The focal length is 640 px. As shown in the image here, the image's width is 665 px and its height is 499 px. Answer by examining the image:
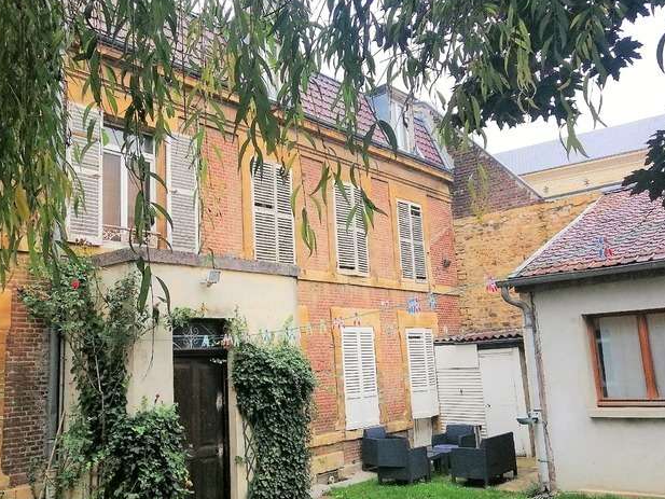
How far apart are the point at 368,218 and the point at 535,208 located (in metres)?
13.0

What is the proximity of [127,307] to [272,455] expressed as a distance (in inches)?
111

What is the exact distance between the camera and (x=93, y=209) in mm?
8205

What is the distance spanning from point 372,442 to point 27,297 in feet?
20.9

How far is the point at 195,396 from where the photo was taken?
8122 millimetres

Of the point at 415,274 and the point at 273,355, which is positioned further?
the point at 415,274

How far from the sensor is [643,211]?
35.5 feet

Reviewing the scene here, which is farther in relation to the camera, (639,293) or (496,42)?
(639,293)

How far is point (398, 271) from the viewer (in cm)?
1354

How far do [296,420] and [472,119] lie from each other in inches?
226

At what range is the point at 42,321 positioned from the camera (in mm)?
7527

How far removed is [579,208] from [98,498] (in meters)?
11.5

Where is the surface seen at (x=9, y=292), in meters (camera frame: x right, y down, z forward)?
(-3.76, 0.50, 7.30)

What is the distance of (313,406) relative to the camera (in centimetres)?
917

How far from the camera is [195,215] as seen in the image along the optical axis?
9423 mm

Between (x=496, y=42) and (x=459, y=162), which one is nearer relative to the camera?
(x=496, y=42)

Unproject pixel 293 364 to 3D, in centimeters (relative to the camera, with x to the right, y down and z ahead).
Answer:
(-53, 157, 867)

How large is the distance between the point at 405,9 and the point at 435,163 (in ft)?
38.9

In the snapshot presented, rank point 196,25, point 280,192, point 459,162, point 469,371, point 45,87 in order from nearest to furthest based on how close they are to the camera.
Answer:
point 45,87
point 196,25
point 280,192
point 469,371
point 459,162

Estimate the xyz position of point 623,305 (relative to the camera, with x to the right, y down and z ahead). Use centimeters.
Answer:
(404, 78, 902)

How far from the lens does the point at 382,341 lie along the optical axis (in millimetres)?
12822

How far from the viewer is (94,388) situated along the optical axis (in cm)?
703

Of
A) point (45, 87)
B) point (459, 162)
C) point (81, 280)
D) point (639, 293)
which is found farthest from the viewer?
point (459, 162)
